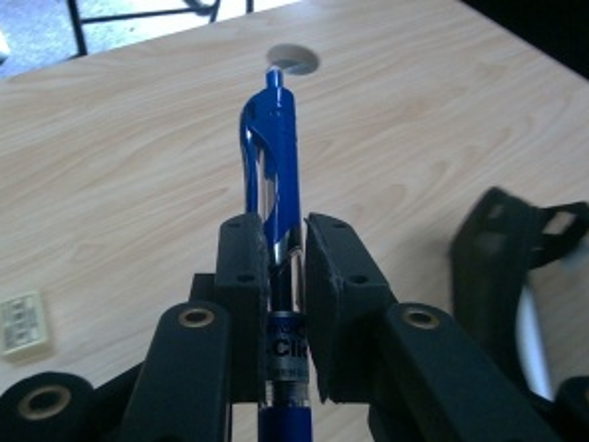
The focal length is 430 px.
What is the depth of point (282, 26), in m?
0.43
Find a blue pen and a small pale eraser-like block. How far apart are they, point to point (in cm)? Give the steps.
Blue pen: at (272, 179), depth ≈ 12.3 cm
Small pale eraser-like block: at (22, 324), depth ≈ 22.3 cm
Difference in the image plane ≈ 13.8 cm
Depth difference = 22.3 - 12.3 = 10.0 cm
Straight-line distance = sqrt(difference in the image plane^2 + depth difference^2) = sqrt(13.8^2 + 10.0^2) = 17.0 cm
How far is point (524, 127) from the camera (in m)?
0.37
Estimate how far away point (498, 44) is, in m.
0.45
